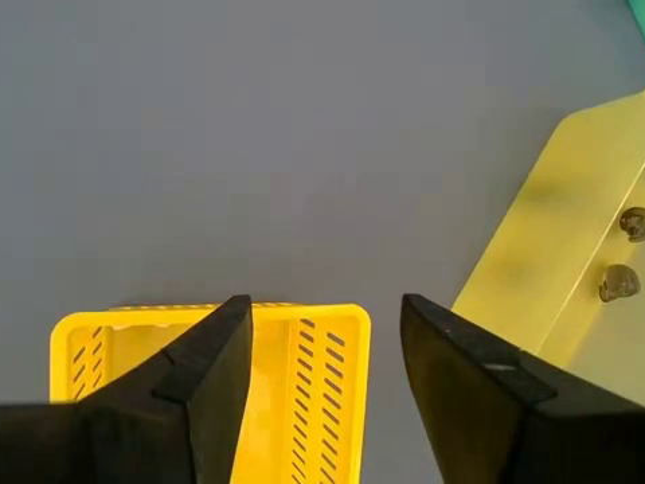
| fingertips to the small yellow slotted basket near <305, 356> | 10.8 centimetres |
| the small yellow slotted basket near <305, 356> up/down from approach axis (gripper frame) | down: 7.1 centimetres |
